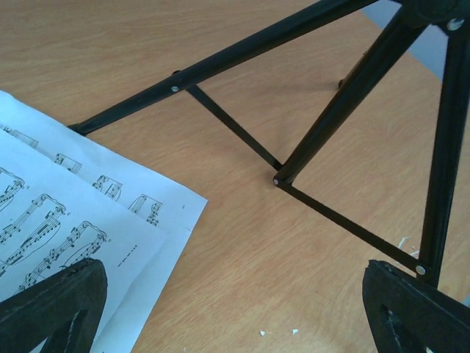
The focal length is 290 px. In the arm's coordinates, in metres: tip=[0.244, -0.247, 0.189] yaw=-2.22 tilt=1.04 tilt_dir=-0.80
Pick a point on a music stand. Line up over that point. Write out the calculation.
Music stand: at (449, 15)
Going straight down, the gripper lands at: (181, 324)
Gap right in the image ≈ 0.088 m
Gap up in the image ≈ 0.111 m
Image right, in the arm's axes = (cos(yaw), sin(yaw)) = (cos(-2.22), sin(-2.22)) = (-0.605, -0.797)
Image up, in the arm's axes = (-sin(yaw), cos(yaw)) = (0.797, -0.605)
Move = gap right * image right + gap up * image up = 0.088 * (-0.605, -0.797) + 0.111 * (0.797, -0.605) = (0.035, -0.137) m
Goal = tip + move = (0.244, -0.247) + (0.035, -0.137) = (0.279, -0.384) m
Distance to move = sqrt(0.035^2 + (-0.137)^2) = 0.141 m
Lined up before the move (within 0.02 m)? 0.141 >= 0.02, so no
